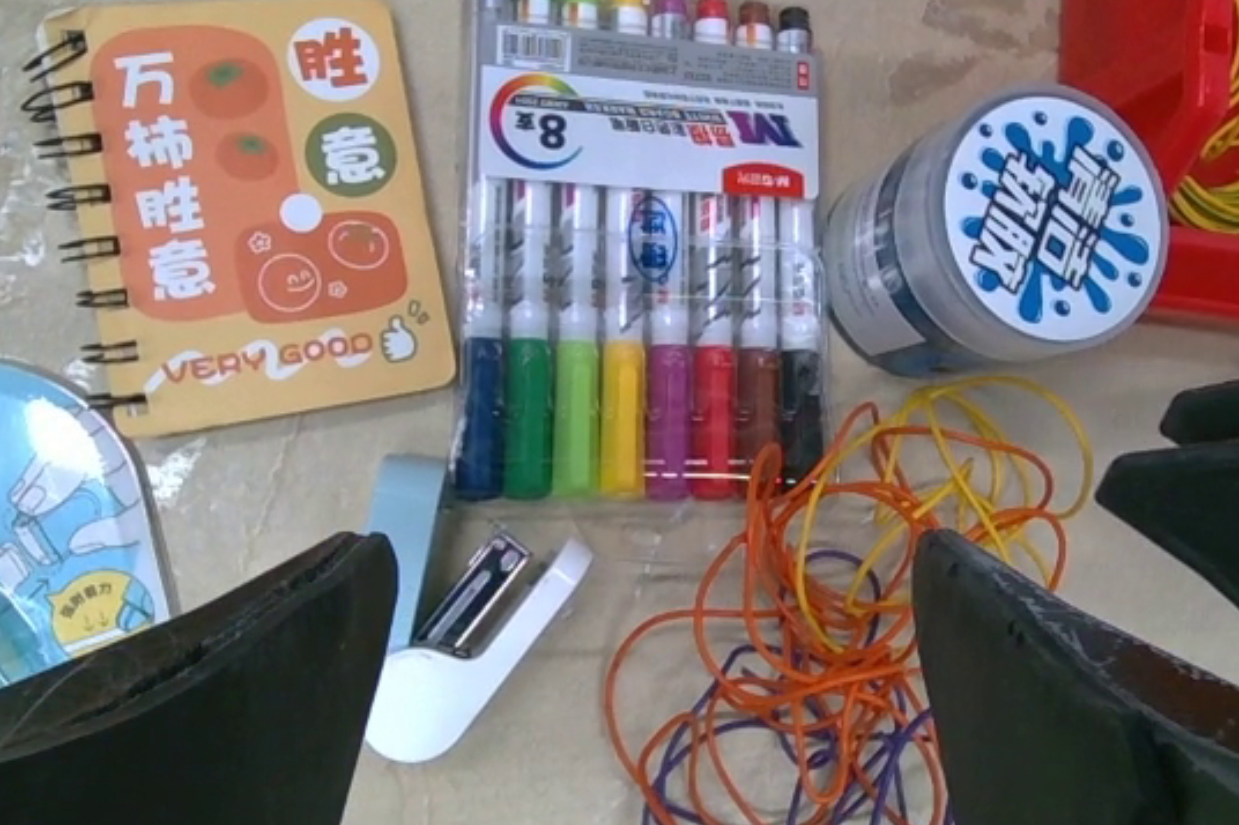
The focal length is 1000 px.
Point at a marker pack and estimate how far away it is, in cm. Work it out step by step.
Pixel: (641, 167)
Edge pixels: (463, 234), (816, 245)
Size in the image = √((816 − 463)² + (245 − 234)²) = 353 px
Physical size ≈ 9.6 cm
Depth = focal length × physical size ÷ size in the image = 1000 × 9.6 ÷ 353 = 27.2 cm
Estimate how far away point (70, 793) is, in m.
0.07
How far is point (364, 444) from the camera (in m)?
0.25
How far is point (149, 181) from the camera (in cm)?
23.5
